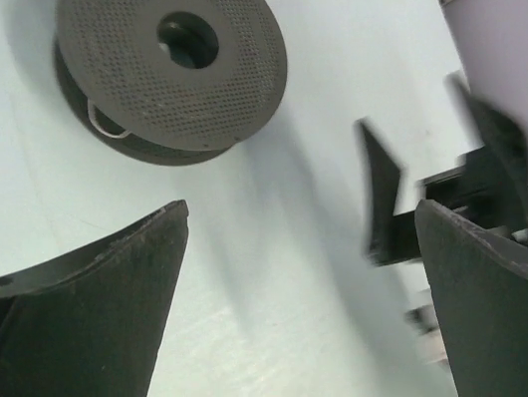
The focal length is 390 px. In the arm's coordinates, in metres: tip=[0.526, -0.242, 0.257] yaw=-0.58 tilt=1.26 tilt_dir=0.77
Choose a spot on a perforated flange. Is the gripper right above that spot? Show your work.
Perforated flange: pixel (170, 40)
Where the gripper would land: (152, 251)
Offset right in the picture ~ -0.015 m (measured parallel to the ground, though from here the point appears right of the landing spot)
Offset up in the picture ~ 0.183 m
Picture right, in the arm's axes = (cos(yaw), sin(yaw)) = (cos(-0.58), sin(-0.58)) = (0.836, -0.548)
Picture up, in the arm's axes = (-sin(yaw), cos(yaw)) = (0.548, 0.836)
Move = offset right * picture right + offset up * picture up = -0.015 * (0.836, -0.548) + 0.183 * (0.548, 0.836) = (0.088, 0.161) m
New position = tip + move = (0.526, -0.242) + (0.088, 0.161) = (0.614, -0.081) m
Distance to move = sqrt(0.088**2 + 0.161**2) = 0.183 m
Lined up (within 0.02 m)? 0.183 >= 0.02, so no
